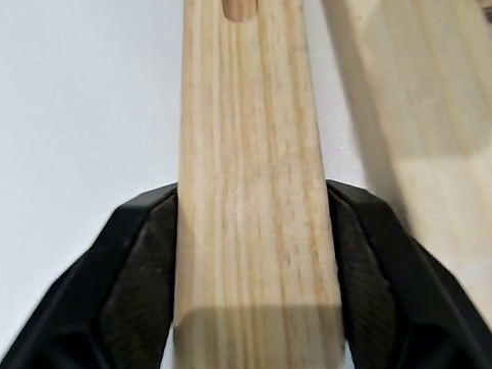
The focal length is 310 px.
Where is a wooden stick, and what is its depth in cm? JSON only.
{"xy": [259, 333], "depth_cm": 7.0}
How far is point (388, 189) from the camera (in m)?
0.10
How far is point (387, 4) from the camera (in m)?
0.11
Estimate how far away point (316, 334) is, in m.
0.07
